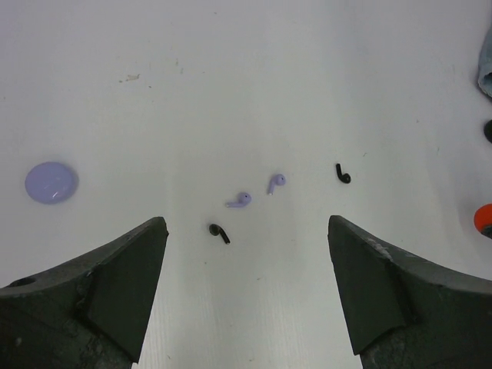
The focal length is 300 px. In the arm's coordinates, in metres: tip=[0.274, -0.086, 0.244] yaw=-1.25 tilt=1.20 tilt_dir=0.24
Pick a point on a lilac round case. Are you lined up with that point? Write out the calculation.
Lilac round case: at (51, 182)
Where the gripper would land if lowered vertically: (209, 257)
Error right in the picture ≈ -0.182 m
Error up in the picture ≈ 0.077 m
Picture right, in the arm's axes = (cos(yaw), sin(yaw)) = (cos(-1.25), sin(-1.25)) = (0.315, -0.949)
Picture up, in the arm's axes = (-sin(yaw), cos(yaw)) = (0.949, 0.315)
Move = error right · picture right + error up · picture up = -0.182 · (0.315, -0.949) + 0.077 · (0.949, 0.315) = (0.016, 0.197) m
New position = tip + move = (0.274, -0.086) + (0.016, 0.197) = (0.290, 0.111) m
Length of the move = √(0.016² + 0.197²) = 0.198 m
Lined up (within 0.02 m)? 0.198 ≥ 0.02, so no
